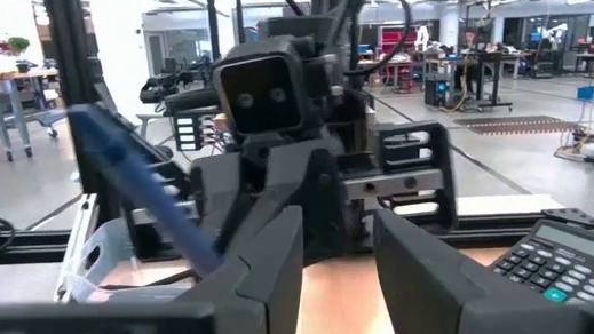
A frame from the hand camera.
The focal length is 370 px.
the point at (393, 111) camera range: 5.0 metres
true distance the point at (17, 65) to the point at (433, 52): 5.4 metres
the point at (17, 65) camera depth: 4.4 metres
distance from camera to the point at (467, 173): 3.2 metres
